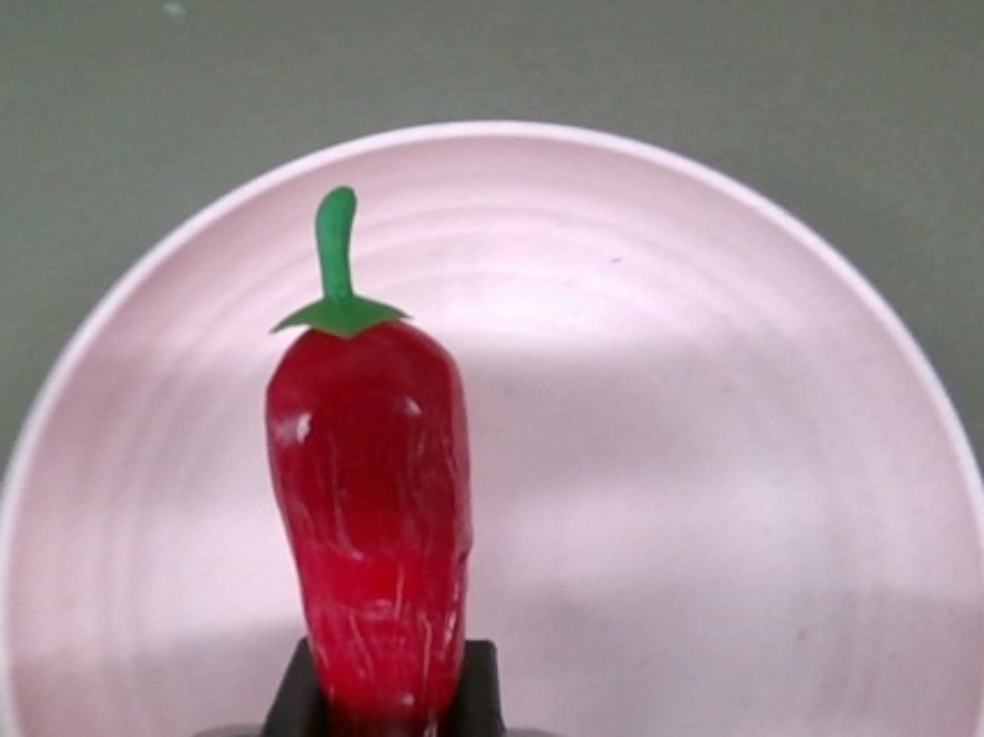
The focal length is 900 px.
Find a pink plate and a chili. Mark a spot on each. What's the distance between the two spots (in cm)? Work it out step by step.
Pink plate: at (743, 487), depth ≈ 19.0 cm
Chili: at (369, 510), depth ≈ 12.3 cm
Offset across the image ≈ 7.4 cm
Depth offset = 19.0 − 12.3 = 6.7 cm
Total distance = √(offset across the image² + depth offset²) = √(7.4² + 6.7²) = 10.0 cm
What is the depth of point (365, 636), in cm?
12.6
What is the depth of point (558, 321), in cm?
18.9
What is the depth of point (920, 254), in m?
0.19
